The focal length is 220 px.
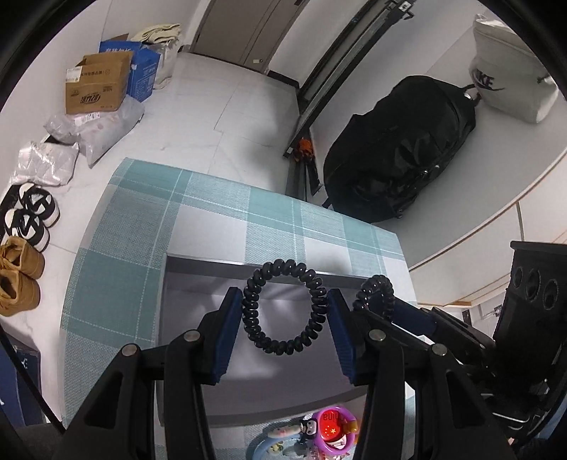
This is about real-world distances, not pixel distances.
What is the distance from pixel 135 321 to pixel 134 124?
3.158 ft

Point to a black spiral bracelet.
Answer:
[279,347]

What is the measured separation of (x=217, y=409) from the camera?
122mm

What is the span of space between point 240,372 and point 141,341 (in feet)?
0.27

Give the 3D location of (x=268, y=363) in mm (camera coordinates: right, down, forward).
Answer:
(-13, 101, 161)

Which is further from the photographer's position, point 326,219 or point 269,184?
point 269,184

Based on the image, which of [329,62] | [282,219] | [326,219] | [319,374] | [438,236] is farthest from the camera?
[329,62]

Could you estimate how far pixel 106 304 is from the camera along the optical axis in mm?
121

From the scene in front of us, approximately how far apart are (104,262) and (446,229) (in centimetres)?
56.9

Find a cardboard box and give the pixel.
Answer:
[94,84]

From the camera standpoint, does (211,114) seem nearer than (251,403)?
No

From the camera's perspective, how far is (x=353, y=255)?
28.4 centimetres

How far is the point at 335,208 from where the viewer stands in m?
0.56

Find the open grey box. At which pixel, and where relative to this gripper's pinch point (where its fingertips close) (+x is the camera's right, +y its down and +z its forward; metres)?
(212, 265), offset (-0.043, -0.020, -0.002)

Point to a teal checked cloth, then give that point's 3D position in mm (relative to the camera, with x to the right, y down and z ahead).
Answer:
(124, 247), at (-135, 5, 150)

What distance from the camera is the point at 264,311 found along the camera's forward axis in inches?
7.22

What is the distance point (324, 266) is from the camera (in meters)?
0.25

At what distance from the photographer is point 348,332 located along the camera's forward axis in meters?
0.08

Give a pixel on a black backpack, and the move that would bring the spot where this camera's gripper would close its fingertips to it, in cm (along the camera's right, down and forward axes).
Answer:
[396,163], offset (23.6, -19.8, 25.9)

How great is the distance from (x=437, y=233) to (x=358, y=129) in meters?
0.33

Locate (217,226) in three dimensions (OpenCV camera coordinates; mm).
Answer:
(-65, -15, 210)

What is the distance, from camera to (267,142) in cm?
108.1
